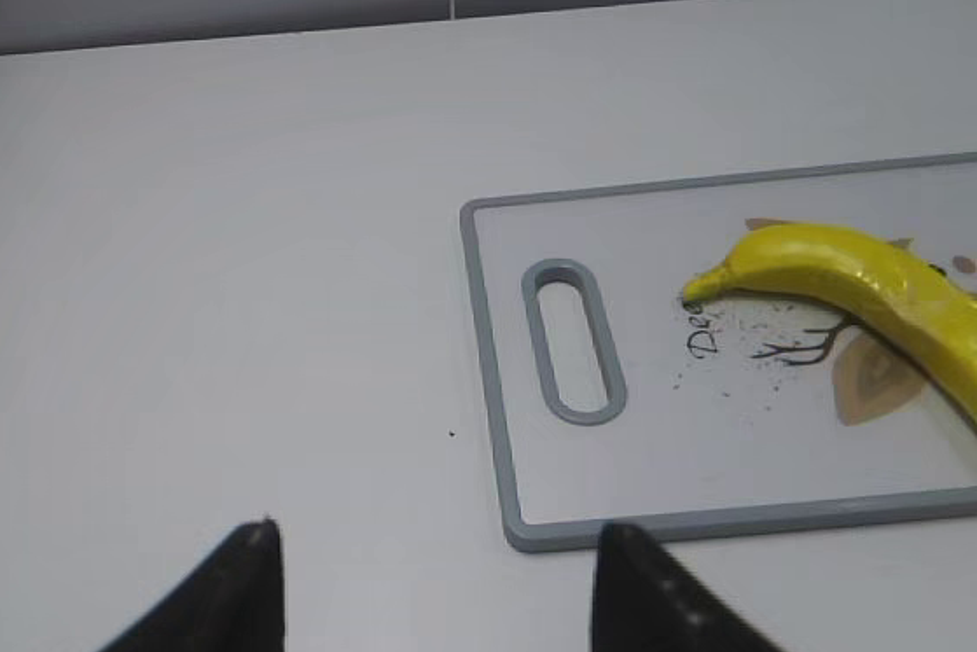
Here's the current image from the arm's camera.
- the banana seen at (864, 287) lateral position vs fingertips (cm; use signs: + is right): 21
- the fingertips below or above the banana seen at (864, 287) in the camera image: below
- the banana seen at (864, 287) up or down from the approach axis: down
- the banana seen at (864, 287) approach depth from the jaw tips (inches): 12
